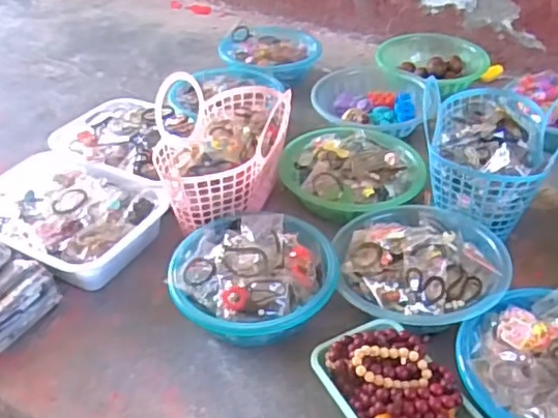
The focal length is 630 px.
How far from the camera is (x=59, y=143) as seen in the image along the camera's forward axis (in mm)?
1093

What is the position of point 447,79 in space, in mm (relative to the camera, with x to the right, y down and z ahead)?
(368, -283, 1380)

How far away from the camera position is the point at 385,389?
0.69 metres

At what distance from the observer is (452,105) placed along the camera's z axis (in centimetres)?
106.5

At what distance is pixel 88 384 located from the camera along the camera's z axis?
800mm

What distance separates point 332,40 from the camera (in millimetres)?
1647

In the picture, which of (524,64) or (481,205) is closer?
(481,205)

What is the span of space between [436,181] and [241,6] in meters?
1.05

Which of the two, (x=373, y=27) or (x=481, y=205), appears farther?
(x=373, y=27)

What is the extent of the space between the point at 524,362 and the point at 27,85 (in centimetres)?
119.6

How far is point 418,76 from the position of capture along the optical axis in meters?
1.38

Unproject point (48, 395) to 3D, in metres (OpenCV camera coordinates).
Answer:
(-0.285, 0.230, 0.784)

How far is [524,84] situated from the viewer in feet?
4.09

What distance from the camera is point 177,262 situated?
86.3 cm

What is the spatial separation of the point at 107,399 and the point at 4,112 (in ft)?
2.56

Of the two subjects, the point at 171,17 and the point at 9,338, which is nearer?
the point at 9,338

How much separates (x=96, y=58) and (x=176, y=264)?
2.799 ft

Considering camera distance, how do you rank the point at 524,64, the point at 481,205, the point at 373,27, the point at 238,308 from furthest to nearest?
the point at 373,27 → the point at 524,64 → the point at 481,205 → the point at 238,308

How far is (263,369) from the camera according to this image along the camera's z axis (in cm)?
81.4

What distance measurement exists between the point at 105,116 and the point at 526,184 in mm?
737

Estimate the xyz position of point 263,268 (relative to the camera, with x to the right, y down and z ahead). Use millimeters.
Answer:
(-20, 79, 837)

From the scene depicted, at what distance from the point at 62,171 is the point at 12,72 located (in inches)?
23.02

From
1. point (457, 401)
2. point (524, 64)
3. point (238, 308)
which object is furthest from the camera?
point (524, 64)
